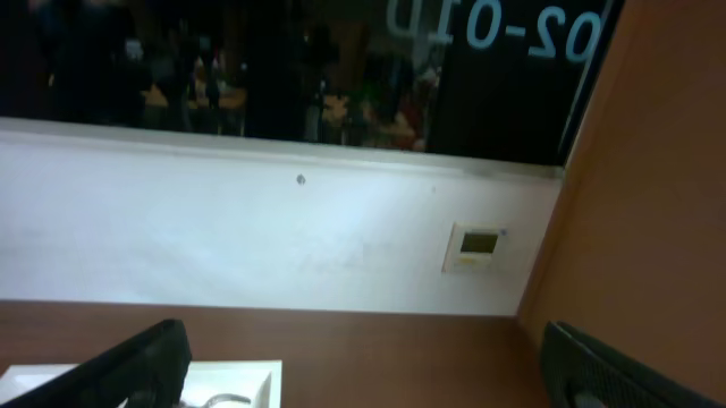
please estimate depth for the point at (275, 257)
0.814 metres
Estimate how far from the lens the point at (598, 302) is.
0.694 metres
How far away does the point at (23, 270) sit from the point where this was shot?
0.767 metres
